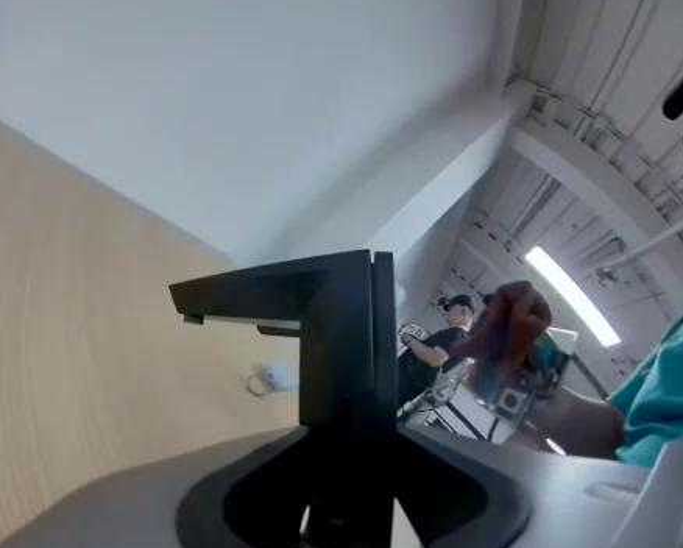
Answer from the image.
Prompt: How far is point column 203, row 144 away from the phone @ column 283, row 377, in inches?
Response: Straight line: 25.2 in.

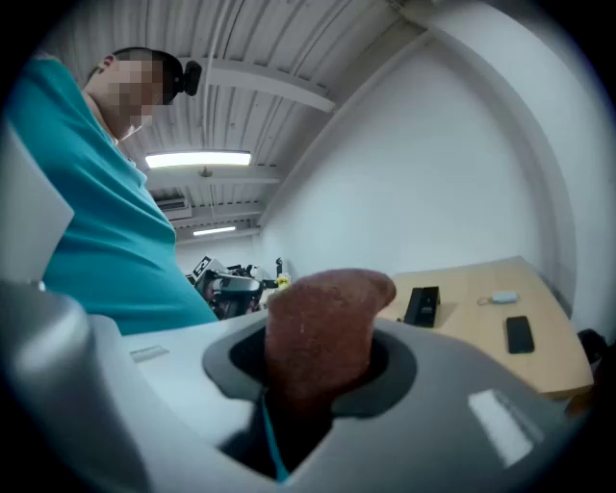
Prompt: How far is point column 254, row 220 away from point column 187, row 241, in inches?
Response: Straight line: 90.4 in.

